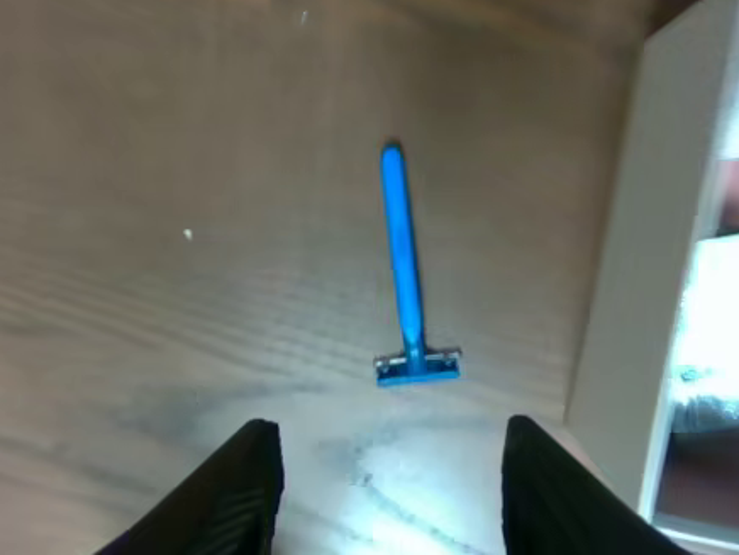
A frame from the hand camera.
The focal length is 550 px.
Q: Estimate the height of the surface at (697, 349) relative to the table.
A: About 0.031 meters.
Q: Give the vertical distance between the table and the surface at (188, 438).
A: About 0.000 meters.
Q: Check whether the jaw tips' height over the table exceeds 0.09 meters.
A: Yes.
